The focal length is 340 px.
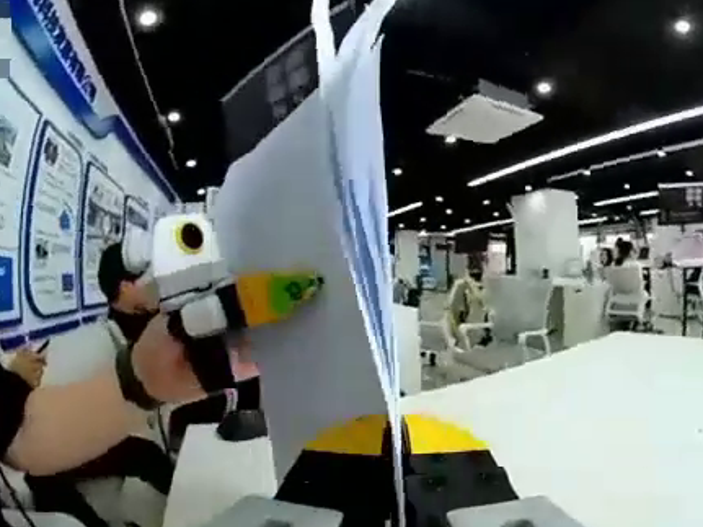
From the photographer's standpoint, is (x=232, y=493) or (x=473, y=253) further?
(x=473, y=253)

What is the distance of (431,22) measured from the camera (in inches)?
84.04

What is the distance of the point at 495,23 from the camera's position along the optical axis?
2.042 metres

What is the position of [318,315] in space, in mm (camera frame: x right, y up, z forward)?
(-20, -31, 206)

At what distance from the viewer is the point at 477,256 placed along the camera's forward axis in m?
5.300

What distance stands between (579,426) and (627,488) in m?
0.171

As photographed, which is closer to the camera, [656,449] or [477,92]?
[656,449]

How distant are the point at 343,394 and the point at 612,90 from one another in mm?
4039

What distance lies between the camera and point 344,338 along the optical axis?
0.200 m

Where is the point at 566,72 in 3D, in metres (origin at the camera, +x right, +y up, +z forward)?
(2.003, 1.868, 2.450)

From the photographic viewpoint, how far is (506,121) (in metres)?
3.044

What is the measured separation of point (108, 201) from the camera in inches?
98.64

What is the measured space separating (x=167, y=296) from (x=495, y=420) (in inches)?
18.74

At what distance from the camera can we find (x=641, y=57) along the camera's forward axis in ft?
6.104

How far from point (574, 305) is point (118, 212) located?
4.687m

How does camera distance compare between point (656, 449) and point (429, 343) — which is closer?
point (656, 449)

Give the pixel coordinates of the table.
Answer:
[689,438]

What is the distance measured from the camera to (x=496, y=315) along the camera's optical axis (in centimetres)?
249.5
